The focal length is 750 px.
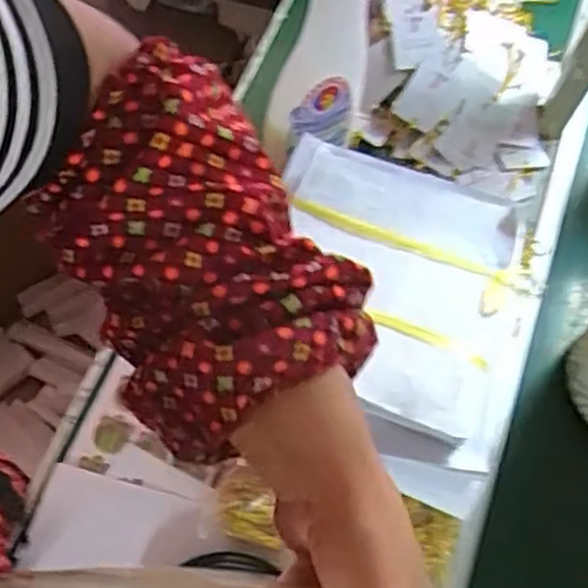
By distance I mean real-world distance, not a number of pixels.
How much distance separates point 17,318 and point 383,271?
91.2 cm

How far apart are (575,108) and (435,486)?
41.6 cm

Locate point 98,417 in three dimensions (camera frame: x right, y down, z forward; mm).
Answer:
(-171, 109, 627)

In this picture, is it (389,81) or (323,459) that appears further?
(389,81)

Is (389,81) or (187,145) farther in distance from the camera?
(389,81)

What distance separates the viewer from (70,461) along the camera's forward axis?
2.030ft

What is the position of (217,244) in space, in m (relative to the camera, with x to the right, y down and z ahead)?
(-0.034, -0.020, 0.326)

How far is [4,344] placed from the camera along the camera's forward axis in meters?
1.299

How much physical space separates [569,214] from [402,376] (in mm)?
371

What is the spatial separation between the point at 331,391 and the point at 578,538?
44.3 centimetres

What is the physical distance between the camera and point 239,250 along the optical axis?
0.328 m

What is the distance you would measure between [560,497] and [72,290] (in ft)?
2.975

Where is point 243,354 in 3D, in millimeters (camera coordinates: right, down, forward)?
(-21, 25, 303)

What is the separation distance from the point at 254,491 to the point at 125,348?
0.844 ft

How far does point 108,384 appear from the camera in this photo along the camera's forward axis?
652mm

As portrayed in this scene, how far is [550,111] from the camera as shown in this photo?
79.6 centimetres

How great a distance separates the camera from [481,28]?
79.0 centimetres

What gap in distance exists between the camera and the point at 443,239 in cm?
63.1

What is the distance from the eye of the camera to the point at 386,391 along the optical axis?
0.536 metres

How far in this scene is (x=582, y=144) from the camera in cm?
79.4
